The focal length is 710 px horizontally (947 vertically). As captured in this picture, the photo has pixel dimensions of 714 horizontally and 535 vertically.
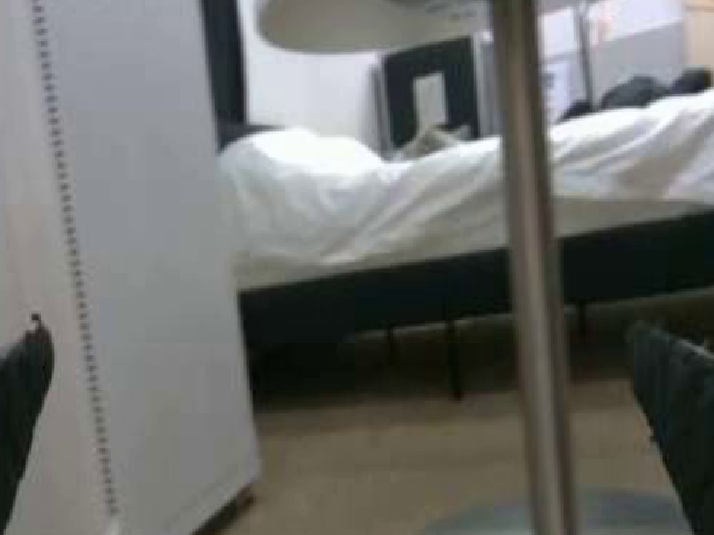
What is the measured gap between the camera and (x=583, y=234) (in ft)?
6.454

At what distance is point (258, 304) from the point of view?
223.5cm

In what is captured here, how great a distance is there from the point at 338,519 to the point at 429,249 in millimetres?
793

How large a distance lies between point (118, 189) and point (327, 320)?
1.024 metres

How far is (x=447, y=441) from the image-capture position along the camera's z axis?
1790mm

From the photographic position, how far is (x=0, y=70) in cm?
109.9

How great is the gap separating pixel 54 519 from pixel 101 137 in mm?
506

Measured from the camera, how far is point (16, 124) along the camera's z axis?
109.9cm

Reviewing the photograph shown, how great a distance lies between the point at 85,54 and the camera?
3.841 feet

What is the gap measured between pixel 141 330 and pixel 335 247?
3.137ft

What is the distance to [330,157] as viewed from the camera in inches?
87.20

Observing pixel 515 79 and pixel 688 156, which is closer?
pixel 515 79

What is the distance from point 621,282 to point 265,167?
1.068 metres

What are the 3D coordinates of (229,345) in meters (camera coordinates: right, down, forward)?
(-0.283, 0.128, 1.521)

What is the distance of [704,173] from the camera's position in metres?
1.865

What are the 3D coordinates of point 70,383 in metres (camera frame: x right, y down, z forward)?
(-0.473, 0.142, 1.111)

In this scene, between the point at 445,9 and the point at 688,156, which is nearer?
the point at 445,9

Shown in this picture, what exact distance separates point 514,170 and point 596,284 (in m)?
1.012

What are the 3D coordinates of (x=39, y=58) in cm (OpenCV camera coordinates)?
(-49.9, -24.6, 108.3)

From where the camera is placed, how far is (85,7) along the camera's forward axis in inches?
46.57
